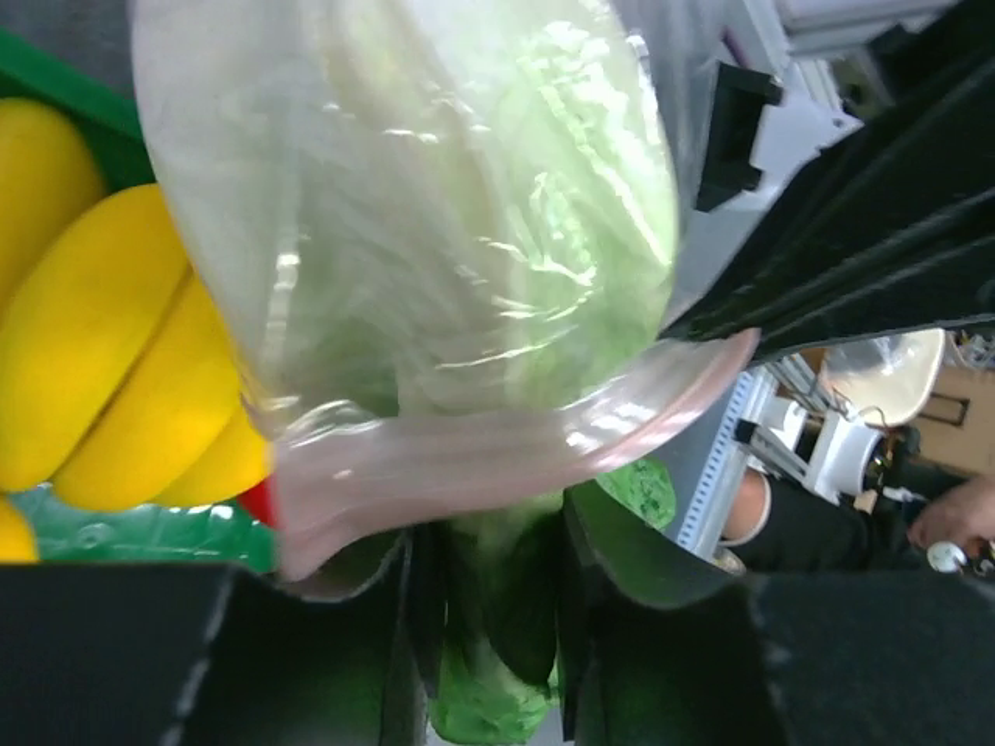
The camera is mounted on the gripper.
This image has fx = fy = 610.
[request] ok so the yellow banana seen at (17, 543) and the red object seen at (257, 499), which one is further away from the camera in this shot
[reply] red object
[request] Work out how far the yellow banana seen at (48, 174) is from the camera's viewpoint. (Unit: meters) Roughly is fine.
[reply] 0.20
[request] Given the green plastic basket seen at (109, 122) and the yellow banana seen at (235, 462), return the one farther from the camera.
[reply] yellow banana
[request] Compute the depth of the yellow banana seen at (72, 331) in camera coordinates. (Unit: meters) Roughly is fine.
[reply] 0.18
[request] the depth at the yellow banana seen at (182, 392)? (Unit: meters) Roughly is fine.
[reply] 0.21
